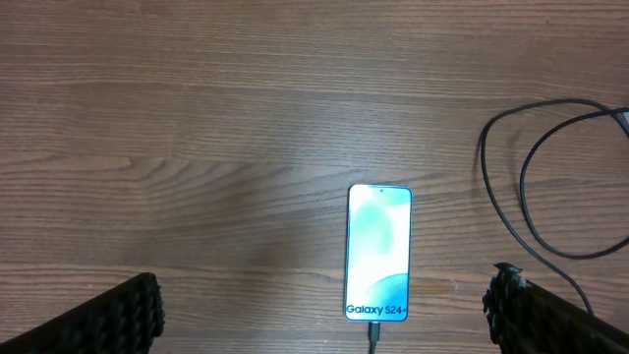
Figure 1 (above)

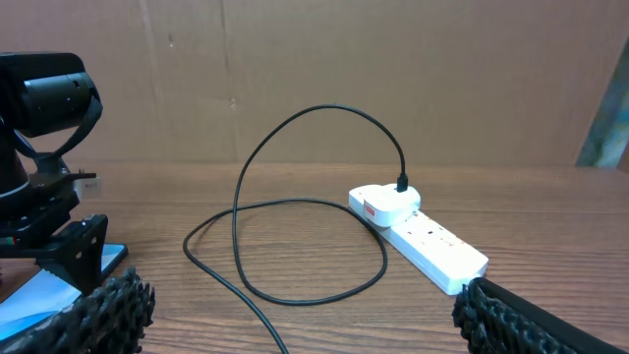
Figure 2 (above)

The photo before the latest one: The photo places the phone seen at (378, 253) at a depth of 372 mm.
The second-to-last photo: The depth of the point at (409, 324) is 381 mm.
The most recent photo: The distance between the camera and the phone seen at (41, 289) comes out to 328 mm.
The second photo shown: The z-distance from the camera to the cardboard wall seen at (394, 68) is 556 mm.
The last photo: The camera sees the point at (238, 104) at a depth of 596 mm.
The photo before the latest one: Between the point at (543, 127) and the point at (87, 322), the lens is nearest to the point at (87, 322).
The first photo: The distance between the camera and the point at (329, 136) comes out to 384 mm.
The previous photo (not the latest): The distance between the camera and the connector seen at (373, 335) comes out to 373 mm.
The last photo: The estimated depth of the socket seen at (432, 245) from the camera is 360 mm.
